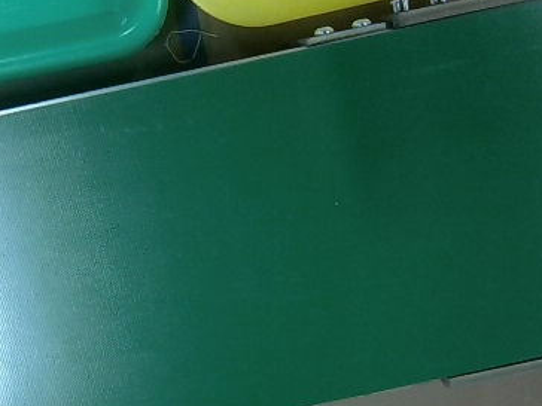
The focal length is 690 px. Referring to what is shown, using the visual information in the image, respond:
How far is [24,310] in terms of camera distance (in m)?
0.28

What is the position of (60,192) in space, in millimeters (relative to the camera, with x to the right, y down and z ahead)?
(-82, -4, 269)

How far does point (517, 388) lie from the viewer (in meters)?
0.39

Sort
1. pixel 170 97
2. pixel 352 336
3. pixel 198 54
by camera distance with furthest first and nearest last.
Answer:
1. pixel 198 54
2. pixel 352 336
3. pixel 170 97

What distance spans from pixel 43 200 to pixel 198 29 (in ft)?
0.37

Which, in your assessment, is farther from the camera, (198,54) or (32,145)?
(198,54)

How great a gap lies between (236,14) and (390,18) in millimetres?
69

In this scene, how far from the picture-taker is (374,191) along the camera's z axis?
0.28m

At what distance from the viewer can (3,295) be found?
10.90 inches

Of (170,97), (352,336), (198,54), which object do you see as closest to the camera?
(170,97)

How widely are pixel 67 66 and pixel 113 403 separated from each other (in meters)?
0.15

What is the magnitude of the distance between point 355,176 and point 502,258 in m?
0.07

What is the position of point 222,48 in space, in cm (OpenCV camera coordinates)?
(-2.3, -7.3, 33.0)

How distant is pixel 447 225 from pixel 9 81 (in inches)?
7.80

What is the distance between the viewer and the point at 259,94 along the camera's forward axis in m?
0.27

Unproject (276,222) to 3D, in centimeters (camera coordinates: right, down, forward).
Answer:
(0.2, 0.8, 27.8)

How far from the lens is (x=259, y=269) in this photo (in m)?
0.28

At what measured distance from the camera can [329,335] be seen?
0.29 m

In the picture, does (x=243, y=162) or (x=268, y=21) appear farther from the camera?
(x=268, y=21)

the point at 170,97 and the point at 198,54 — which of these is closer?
the point at 170,97

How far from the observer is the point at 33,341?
28.2cm

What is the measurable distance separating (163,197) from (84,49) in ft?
0.26

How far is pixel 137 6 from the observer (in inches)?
11.90
